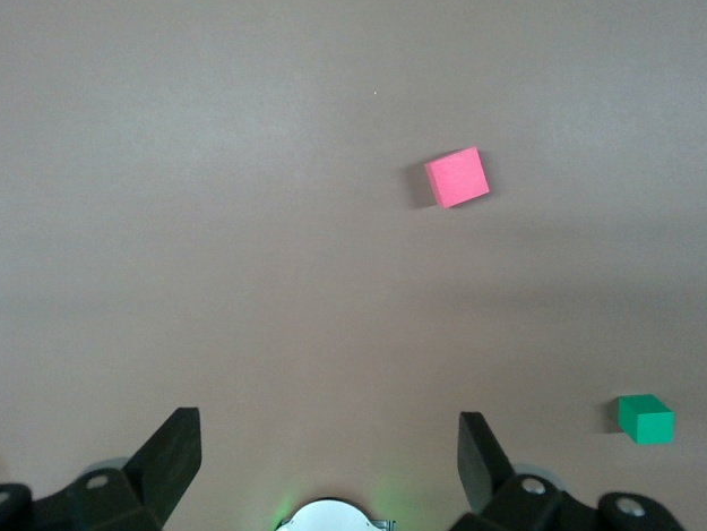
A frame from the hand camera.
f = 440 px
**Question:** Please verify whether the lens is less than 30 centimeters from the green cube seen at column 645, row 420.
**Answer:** No.

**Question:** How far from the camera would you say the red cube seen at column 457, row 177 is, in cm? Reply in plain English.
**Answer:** The red cube seen at column 457, row 177 is at a depth of 54.4 centimeters.

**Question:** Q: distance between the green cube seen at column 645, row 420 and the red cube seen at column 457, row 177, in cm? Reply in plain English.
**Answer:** Measured in 3D, the distance from the green cube seen at column 645, row 420 to the red cube seen at column 457, row 177 is 44.4 centimeters.

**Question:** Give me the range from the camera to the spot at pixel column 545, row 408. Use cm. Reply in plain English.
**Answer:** Relative to the camera, the spot at pixel column 545, row 408 sits at a depth of 66.7 centimeters.

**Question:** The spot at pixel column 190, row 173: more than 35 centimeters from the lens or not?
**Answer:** Yes.

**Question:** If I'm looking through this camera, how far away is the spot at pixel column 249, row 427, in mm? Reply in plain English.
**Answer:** The spot at pixel column 249, row 427 has a depth from the camera of 700 millimeters.

